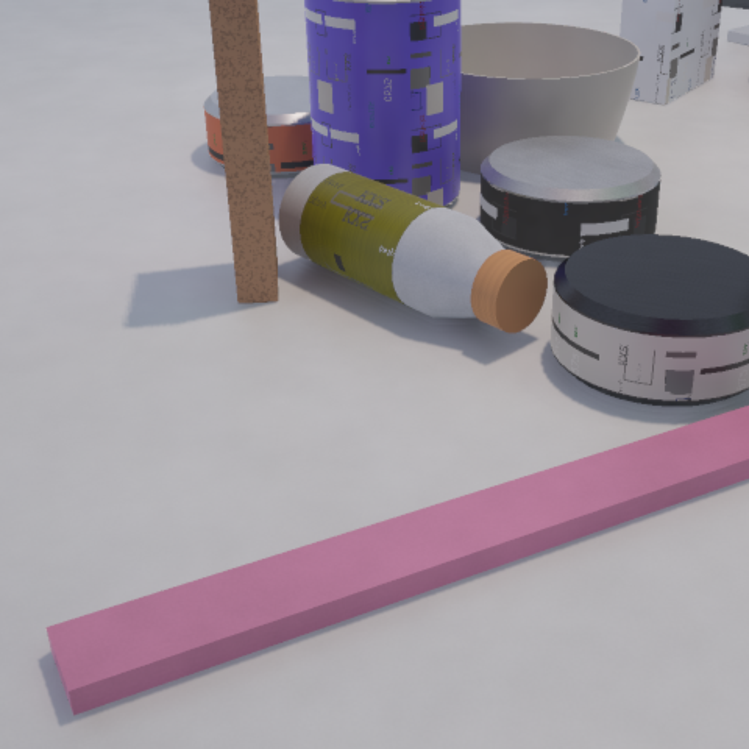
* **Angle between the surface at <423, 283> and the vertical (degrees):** 2
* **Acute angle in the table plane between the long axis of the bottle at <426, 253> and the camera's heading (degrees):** 40
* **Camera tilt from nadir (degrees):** 61
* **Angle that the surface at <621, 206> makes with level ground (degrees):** 89
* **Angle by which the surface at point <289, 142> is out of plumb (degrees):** 0
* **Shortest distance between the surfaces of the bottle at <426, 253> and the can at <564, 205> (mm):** 41
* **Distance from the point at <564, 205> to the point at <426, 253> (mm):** 89
